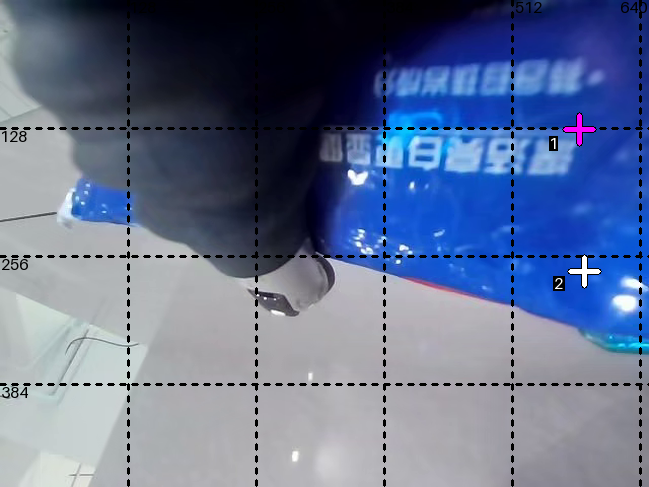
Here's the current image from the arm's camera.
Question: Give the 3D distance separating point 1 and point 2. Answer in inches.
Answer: 1.5

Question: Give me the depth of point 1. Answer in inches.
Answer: 3.0

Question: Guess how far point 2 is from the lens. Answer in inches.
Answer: 3.3

